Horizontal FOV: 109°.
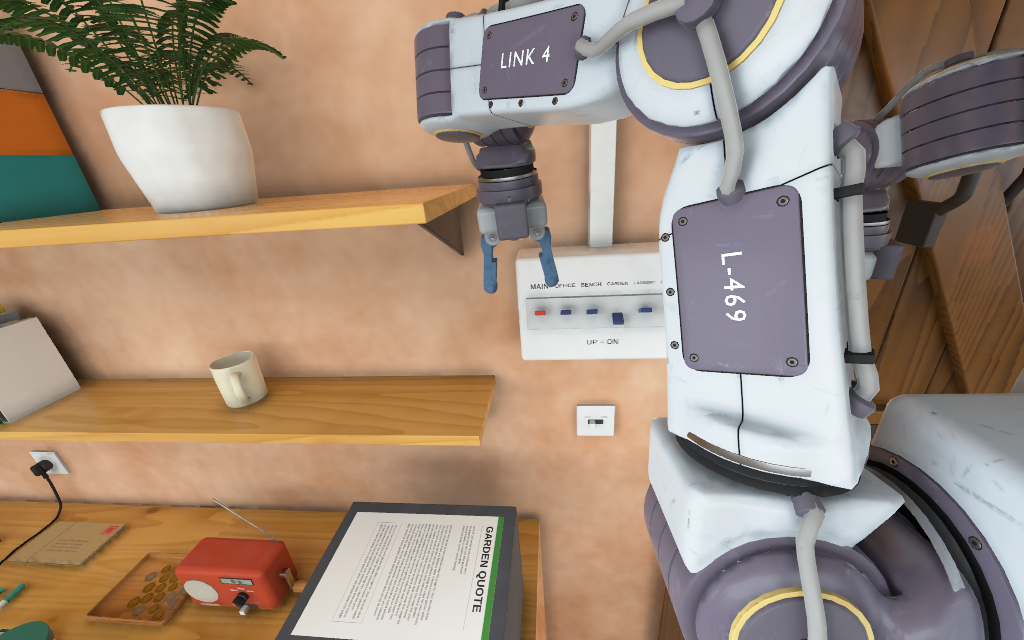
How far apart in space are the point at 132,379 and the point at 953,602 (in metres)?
1.37

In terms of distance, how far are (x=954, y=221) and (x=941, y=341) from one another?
0.22 meters

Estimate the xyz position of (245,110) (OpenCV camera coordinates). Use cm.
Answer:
(-46.9, -36.9, 65.5)

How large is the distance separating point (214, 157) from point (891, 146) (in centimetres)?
74.0

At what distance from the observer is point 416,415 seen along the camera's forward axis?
0.71 meters

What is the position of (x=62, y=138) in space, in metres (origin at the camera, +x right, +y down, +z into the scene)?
(-0.825, -0.333, 0.683)

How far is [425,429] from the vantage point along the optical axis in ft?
2.20

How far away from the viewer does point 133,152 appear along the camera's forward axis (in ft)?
1.50

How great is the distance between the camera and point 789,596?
157 millimetres

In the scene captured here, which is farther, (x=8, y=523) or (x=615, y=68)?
(x=8, y=523)

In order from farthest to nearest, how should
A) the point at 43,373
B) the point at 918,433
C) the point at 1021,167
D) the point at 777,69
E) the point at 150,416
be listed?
the point at 43,373 > the point at 150,416 > the point at 1021,167 > the point at 918,433 > the point at 777,69

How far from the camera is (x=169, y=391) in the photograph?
0.86 metres

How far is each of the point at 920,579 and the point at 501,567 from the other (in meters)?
0.58

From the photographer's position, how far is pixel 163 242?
0.77 meters

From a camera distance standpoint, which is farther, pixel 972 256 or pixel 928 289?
pixel 928 289

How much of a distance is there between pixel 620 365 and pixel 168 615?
112.4 cm

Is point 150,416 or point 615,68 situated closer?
point 615,68

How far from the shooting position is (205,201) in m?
0.50

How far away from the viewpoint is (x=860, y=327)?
145mm

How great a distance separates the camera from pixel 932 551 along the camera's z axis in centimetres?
16.8

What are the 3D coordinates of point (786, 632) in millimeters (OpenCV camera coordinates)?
(116, 132, 158)

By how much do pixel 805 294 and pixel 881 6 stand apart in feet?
1.97

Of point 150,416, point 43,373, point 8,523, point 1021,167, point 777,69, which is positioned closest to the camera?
point 777,69
